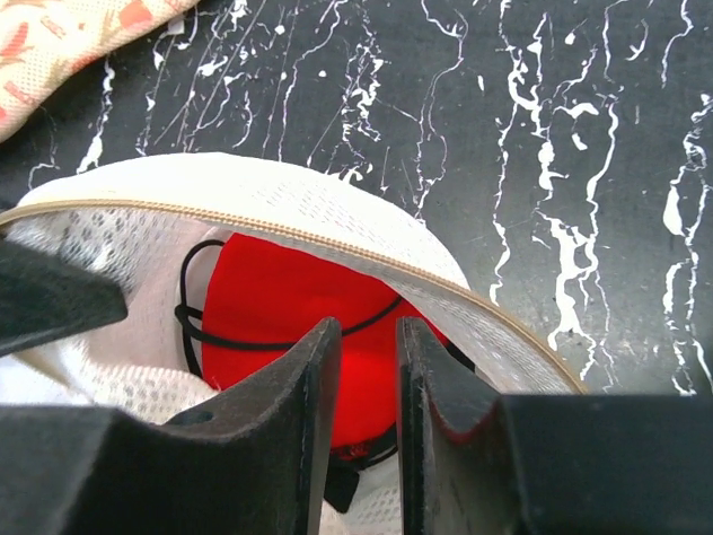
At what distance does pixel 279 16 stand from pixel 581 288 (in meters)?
0.265

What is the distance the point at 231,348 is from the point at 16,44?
278mm

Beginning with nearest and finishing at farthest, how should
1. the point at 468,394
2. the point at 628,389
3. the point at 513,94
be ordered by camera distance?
the point at 468,394 → the point at 628,389 → the point at 513,94

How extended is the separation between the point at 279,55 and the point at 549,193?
0.651ft

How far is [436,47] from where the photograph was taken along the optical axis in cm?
30.5

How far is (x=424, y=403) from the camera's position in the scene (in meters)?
0.082

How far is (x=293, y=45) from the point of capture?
32.9cm

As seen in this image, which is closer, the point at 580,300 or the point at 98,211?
the point at 98,211

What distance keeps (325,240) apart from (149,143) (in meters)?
0.269

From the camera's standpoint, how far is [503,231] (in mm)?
270

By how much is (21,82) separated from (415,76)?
26.0 cm

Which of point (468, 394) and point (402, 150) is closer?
point (468, 394)

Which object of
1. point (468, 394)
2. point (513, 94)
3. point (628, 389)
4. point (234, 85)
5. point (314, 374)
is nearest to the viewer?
point (468, 394)

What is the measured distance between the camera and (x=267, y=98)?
1.067 ft

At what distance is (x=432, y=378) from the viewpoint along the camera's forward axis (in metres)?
0.091

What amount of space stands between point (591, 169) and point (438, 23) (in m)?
0.135

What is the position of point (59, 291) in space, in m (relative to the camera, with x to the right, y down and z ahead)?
(-0.067, 0.006, 0.115)

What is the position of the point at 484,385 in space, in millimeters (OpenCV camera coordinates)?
(24, 22, 89)

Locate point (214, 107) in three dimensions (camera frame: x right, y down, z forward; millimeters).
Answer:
(-94, -106, 333)

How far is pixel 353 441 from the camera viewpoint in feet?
0.782

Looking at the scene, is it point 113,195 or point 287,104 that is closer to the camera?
point 113,195

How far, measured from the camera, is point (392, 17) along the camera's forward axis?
0.317m

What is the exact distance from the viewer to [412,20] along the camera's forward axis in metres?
0.313
